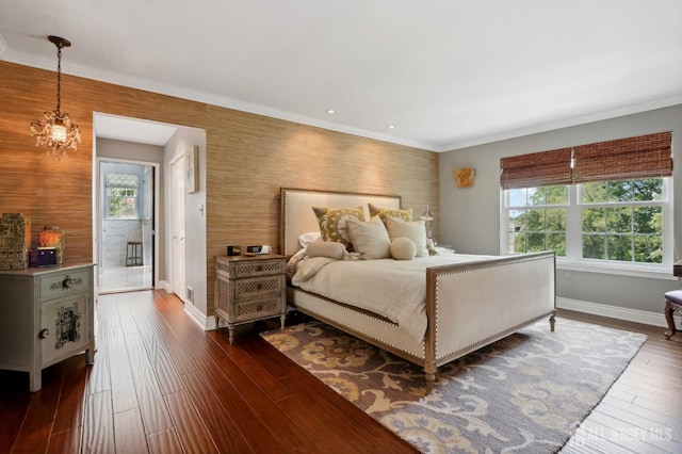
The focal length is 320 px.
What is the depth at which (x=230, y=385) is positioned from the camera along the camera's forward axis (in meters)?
2.22

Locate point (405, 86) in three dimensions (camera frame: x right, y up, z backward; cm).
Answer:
(64, 139, -317)

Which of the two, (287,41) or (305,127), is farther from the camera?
(305,127)

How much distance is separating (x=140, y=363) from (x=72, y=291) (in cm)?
75

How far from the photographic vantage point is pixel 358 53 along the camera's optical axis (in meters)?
2.54

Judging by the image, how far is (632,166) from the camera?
3.70 m

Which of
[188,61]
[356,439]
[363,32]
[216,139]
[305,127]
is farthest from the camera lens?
[305,127]

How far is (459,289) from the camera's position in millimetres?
2248

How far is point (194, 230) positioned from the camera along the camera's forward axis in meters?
3.77

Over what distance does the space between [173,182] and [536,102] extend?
5022 millimetres

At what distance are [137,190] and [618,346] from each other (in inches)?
372

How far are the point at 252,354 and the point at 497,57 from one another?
127 inches

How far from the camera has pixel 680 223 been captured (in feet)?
11.3

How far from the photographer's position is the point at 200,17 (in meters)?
2.09

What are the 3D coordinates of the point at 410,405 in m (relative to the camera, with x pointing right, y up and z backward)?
(0.43, -1.10, -1.96)

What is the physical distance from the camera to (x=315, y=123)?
4168 millimetres

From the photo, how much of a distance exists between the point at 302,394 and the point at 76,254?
7.62 ft

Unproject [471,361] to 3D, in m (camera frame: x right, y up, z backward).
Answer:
(1.06, -1.09, -2.58)

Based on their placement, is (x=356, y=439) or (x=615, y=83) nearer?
(x=356, y=439)

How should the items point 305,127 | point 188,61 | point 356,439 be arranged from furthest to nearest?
point 305,127 → point 188,61 → point 356,439

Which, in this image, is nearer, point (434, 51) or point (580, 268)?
point (434, 51)

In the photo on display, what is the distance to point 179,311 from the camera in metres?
4.00

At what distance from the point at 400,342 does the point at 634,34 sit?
9.05 ft
